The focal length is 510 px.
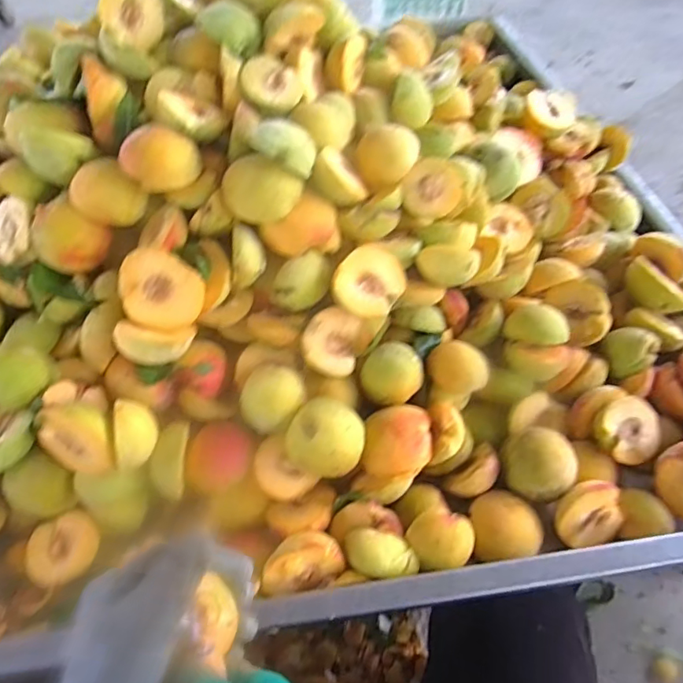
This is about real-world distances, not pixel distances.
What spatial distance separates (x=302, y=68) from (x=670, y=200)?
128.6cm

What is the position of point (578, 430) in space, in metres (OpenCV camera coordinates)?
(0.234, 0.087, 0.503)

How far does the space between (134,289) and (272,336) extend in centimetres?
12.7

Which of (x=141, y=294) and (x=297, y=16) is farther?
(x=297, y=16)

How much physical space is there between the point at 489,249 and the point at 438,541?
28.3cm

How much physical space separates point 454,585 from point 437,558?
24 mm

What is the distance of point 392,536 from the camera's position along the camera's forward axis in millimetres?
430

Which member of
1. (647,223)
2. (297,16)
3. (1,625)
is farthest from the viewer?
(647,223)

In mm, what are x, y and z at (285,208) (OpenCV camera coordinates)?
(-50, -117, 453)

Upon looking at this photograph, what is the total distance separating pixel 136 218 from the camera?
1.573 feet

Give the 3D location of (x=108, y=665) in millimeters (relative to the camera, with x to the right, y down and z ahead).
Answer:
(-125, 173, 273)

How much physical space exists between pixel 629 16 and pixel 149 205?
2419 mm

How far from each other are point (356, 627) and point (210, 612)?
0.396 metres

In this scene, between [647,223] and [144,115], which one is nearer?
[144,115]

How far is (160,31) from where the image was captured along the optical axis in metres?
0.517

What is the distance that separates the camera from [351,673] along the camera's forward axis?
62.3cm

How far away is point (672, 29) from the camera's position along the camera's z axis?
1.971m

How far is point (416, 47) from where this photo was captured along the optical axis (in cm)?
58.4

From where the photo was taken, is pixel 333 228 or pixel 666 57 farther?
pixel 666 57

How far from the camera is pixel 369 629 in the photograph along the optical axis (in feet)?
2.110

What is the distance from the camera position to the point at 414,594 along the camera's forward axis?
16.11 inches

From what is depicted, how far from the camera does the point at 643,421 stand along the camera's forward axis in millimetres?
483

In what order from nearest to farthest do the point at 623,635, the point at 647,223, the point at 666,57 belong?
the point at 647,223 → the point at 623,635 → the point at 666,57
